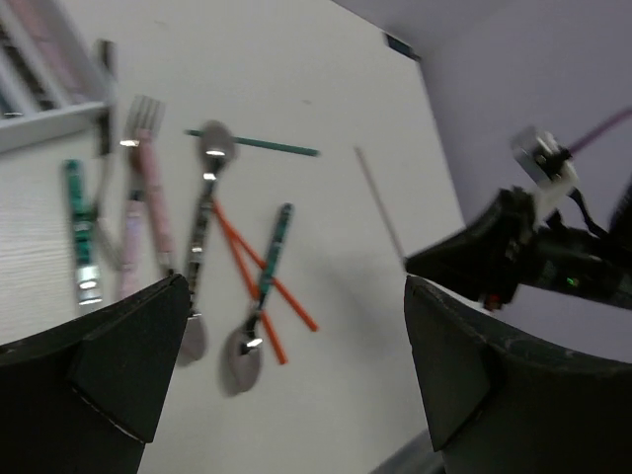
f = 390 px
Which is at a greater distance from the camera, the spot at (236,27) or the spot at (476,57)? spot at (476,57)
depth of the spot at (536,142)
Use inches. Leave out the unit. 11.7
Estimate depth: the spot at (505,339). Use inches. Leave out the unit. 3.3
